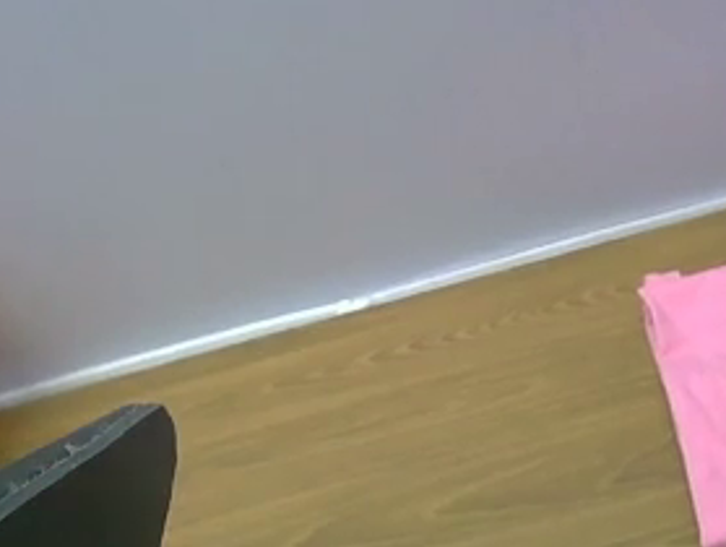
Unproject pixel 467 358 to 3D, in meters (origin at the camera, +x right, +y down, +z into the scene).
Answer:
(0.085, 0.068, 0.827)

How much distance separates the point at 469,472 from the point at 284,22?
355mm

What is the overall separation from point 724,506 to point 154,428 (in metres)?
0.547

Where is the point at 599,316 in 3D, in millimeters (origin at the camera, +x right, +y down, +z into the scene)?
(188, 34, 799)

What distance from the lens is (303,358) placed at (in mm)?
907

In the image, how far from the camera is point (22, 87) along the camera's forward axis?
0.815 metres

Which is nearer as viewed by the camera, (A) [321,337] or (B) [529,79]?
(B) [529,79]

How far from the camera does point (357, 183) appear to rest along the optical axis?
86.1 centimetres

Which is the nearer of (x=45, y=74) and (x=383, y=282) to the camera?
(x=45, y=74)

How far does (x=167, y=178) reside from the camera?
866 mm

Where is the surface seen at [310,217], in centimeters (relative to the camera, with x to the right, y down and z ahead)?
(-4.2, -4.7, 88.6)

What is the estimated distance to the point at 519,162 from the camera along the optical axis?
839mm

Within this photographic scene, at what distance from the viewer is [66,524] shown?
0.118 metres

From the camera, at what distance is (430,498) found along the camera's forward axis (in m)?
0.742

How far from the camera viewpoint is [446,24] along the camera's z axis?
0.761 m

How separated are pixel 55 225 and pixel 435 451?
379 mm

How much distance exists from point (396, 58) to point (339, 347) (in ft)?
0.844

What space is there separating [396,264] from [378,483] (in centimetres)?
21.9

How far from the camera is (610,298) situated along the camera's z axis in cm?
80.9

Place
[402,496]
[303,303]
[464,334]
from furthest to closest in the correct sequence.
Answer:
[303,303] > [464,334] > [402,496]

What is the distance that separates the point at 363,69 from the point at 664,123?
0.801 feet

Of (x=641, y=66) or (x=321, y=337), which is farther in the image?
(x=321, y=337)

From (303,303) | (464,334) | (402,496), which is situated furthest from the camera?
(303,303)
